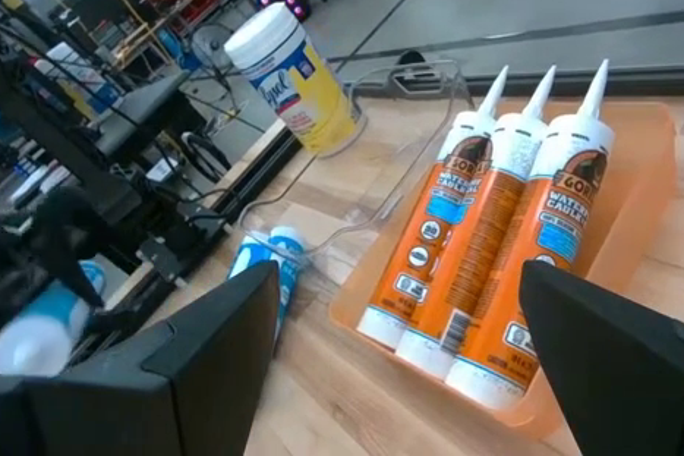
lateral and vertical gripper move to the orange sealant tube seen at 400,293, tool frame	right by 0.026 meters; down by 0.152 meters
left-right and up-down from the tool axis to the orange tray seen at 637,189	right by 0.175 meters; down by 0.053 meters
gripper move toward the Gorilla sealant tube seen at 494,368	right by 0.077 meters; down by 0.153 meters; forward by 0.140 meters
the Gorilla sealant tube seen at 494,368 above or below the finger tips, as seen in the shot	below
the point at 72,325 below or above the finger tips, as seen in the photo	below
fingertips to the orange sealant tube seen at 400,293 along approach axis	0.223 meters
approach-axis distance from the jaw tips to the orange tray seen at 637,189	0.192 meters
